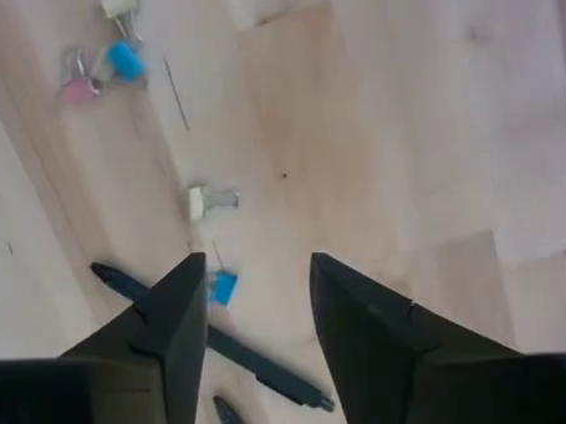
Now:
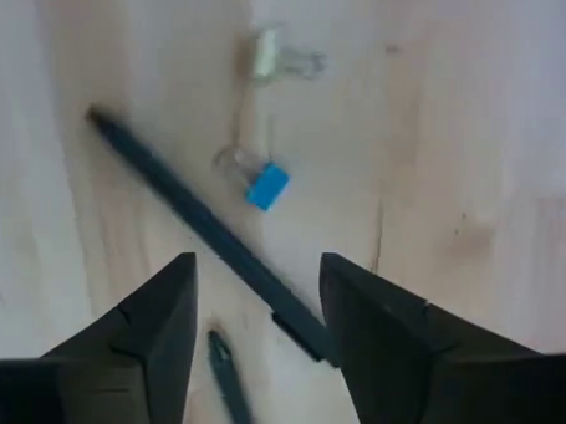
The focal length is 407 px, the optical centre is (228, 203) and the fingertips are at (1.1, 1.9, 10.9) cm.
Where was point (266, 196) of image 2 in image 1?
[224, 295]
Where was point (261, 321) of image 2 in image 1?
[251, 382]
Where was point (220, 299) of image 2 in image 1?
[218, 373]
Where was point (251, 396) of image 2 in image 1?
out of view
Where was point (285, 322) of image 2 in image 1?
[268, 382]
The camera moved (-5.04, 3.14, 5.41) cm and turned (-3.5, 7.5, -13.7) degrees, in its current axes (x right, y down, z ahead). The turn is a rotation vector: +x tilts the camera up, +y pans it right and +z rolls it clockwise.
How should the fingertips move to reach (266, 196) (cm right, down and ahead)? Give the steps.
Match in image 1: (224, 295)
Lens distortion: small
Without the rotation = (224, 295) rotated by (3.5, -7.5, 13.7) degrees = (152, 261)
Parallax in x = 152 - 266 = -114 px
Pixels from centre = 152 - 228 = -76 px
Depth = (focal length × move right - pixels from centre × move ahead) / parallax = (407 × (-5.04) - (-76) × 5.41) / (-114) = (-2051.28 - (-411.16)) / (-114) = -1640.12 / (-114) = 14.4 cm
Right of the camera = (x - centre x) × depth / focal length = (266 - 228) × 14.4 / 407 = 1.3 cm
Down from the camera = (y - centre y) × depth / focal length = (196 - 203) × 14.4 / 407 = -0.2 cm
From the fingertips = (right, down, depth) - fingertips = (1.3, -0.2, 14.4) - (1.1, 1.9, 10.9) = (0.2, -2.1, 3.5) cm
If I closed now, would that point be between the fingertips? no
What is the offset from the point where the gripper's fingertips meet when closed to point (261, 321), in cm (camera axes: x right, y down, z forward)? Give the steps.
Match in image 1: (251, 382)
Lens distortion: small
Without the rotation = (251, 382) rotated by (3.5, -7.5, 13.7) degrees = (159, 349)
Parallax in x = 159 - 261 = -102 px
Pixels from centre = 159 - 228 = -69 px
Depth = (focal length × move right - pixels from centre × move ahead) / parallax = (407 × (-5.04) - (-69) × 5.41) / (-102) = (-2051.28 - (-373.29)) / (-102) = -1677.99 / (-102) = 16.5 cm
Right of the camera = (x - centre x) × depth / focal length = (261 - 228) × 16.5 / 407 = 1.3 cm
Down from the camera = (y - centre y) × depth / focal length = (321 - 203) × 16.5 / 407 = 4.8 cm
From the fingertips = (right, down, depth) - fingertips = (1.3, 4.8, 16.5) - (1.1, 1.9, 10.9) = (0.2, 2.9, 5.6) cm
If I closed now, would that point be between the fingertips? no
